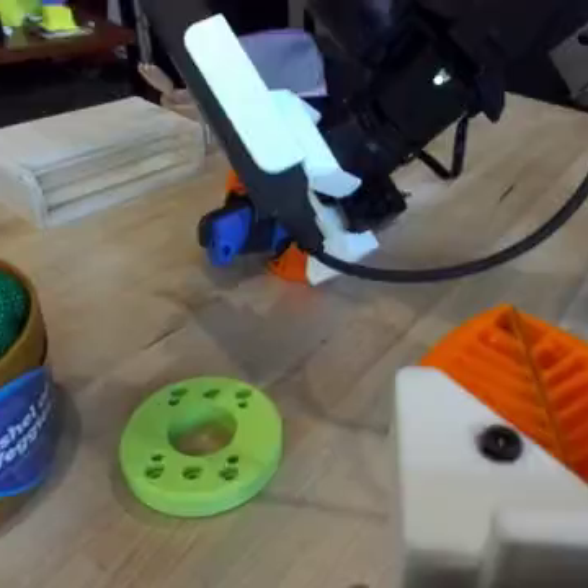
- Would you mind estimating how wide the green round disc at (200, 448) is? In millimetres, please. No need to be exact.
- Approx. 87 millimetres
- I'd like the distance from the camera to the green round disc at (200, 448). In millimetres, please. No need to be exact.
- Approx. 343 millimetres
